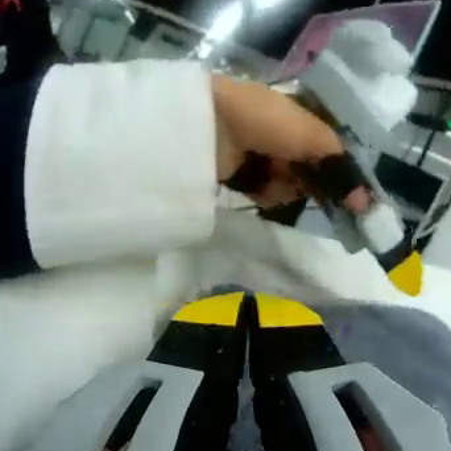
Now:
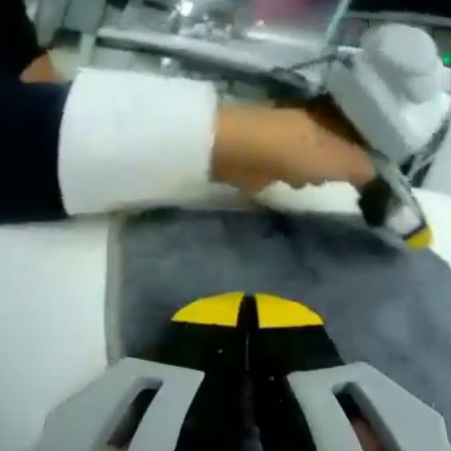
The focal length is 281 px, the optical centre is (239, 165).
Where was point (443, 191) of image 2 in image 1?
[442, 258]
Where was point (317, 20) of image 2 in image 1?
hidden
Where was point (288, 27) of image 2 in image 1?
hidden
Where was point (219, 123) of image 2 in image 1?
moved
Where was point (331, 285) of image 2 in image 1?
hidden
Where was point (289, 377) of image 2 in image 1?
on the gripper
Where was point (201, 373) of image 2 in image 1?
on the gripper
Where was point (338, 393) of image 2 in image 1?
on the gripper
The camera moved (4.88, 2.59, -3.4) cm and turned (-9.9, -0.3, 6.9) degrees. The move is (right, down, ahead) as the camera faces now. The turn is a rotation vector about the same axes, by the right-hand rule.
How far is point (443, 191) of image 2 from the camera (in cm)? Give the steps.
Match in image 1: (442, 258)
Lens distortion: too large to triangulate
Depth ~ 201.5 cm
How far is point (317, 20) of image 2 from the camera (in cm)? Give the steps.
Match in image 1: hidden, so can't triangulate
Depth ~ 32.1 cm
